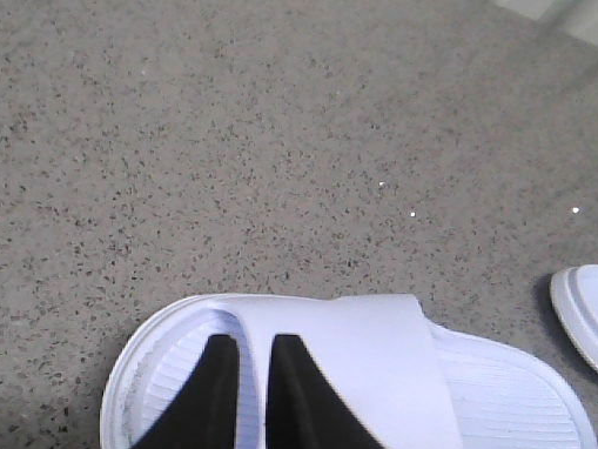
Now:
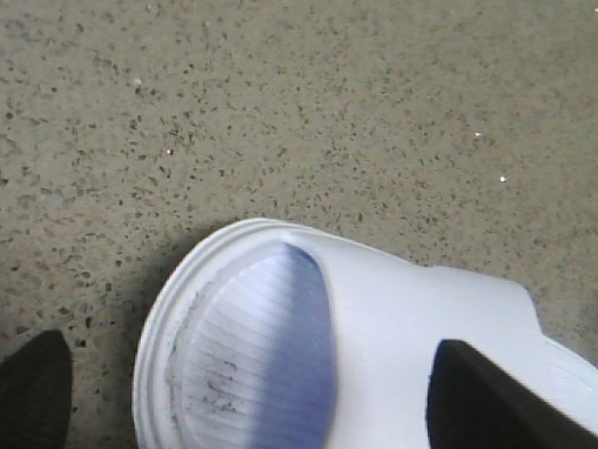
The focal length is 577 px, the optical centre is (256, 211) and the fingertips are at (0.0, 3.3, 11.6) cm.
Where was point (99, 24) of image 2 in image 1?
[37, 181]
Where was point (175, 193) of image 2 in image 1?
[121, 294]
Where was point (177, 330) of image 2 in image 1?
[127, 394]
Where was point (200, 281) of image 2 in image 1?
[140, 354]
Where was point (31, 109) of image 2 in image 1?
out of view
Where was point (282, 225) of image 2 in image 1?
[210, 296]
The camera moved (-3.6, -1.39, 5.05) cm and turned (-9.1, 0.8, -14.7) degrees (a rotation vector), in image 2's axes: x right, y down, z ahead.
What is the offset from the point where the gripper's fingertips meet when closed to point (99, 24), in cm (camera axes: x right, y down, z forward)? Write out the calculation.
Same point in image 1: (37, 181)
Lens distortion: small
Without the rotation = (37, 181) rotated by (9.1, -0.8, 14.7) degrees = (49, 30)
Shift in x = 49 − 99 = -50 px
Pixels from centre = 49 − 256 = -207 px
Depth = (focal length × move right − pixels from centre × move ahead) / shift = (577 × (-3.6) − (-207) × 5.05) / (-50) = (-2077.2 − (-1045.35)) / (-50) = -1031.85 / (-50) = 20.6 cm
Right of the camera = (x − centre x) × depth / focal length = (99 − 256) × 20.6 / 577 = -5.6 cm
Down from the camera = (y − centre y) × depth / focal length = (24 − 211) × 20.6 / 577 = -6.7 cm
Offset = (right, down, depth) − fingertips = (-5.6, -6.7, 20.6) − (0.0, 3.3, 11.6) = (-5.6, -10.0, 9.0) cm
Would closing now pinch that exact spot? no
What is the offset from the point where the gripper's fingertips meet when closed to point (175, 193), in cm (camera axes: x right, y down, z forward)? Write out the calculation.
Same point in image 1: (121, 294)
Lens distortion: small
Without the rotation = (121, 294) rotated by (9.1, -0.8, 14.7) degrees = (108, 165)
Shift in x = 108 − 175 = -67 px
Pixels from centre = 108 − 256 = -148 px
Depth = (focal length × move right − pixels from centre × move ahead) / shift = (577 × (-3.6) − (-148) × 5.05) / (-67) = (-2077.2 − (-747.4)) / (-67) = -1329.8 / (-67) = 19.8 cm
Right of the camera = (x − centre x) × depth / focal length = (175 − 256) × 19.8 / 577 = -2.8 cm
Down from the camera = (y − centre y) × depth / focal length = (193 − 211) × 19.8 / 577 = -0.6 cm
Offset = (right, down, depth) − fingertips = (-2.8, -0.6, 19.8) − (0.0, 3.3, 11.6) = (-2.8, -3.9, 8.2) cm
Would closing now pinch that exact spot? no
